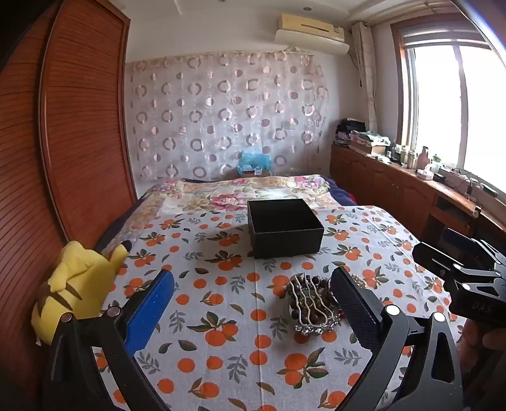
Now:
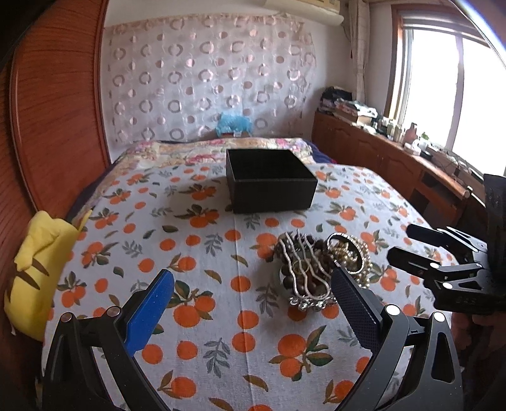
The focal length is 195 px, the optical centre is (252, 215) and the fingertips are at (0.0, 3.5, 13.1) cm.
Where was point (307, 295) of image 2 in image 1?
[309, 324]
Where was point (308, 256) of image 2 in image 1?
[312, 294]
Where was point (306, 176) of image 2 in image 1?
[314, 226]
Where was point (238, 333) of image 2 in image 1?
[254, 351]
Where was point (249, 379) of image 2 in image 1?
[261, 385]
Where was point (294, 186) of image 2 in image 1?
[304, 235]
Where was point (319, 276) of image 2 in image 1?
[320, 309]
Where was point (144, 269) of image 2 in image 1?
[180, 302]
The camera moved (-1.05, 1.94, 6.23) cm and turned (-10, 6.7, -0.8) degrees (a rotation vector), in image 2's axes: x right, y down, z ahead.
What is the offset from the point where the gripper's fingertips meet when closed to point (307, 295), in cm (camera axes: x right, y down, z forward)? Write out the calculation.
Same point in image 1: (309, 324)
Lens distortion: too large to triangulate
Depth ≈ 17.3 cm
Right of the camera ≈ 5.3 cm
Down from the camera ≈ 7.8 cm
From the fingertips = (right, down, depth) - fingertips = (5.3, 7.8, 17.3) - (0.0, 3.5, 13.1) = (5.3, 4.3, 4.2) cm
Between the fingers? no
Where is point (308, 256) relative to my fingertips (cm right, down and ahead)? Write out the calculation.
Same point in image 1: (312, 294)
Lens distortion: too large to triangulate
Depth ≈ 21.7 cm
Right of the camera ≈ 6.5 cm
Down from the camera ≈ 4.9 cm
From the fingertips = (right, down, depth) - fingertips = (6.5, 4.9, 21.7) - (0.0, 3.5, 13.1) = (6.5, 1.4, 8.6) cm
Between the fingers? no
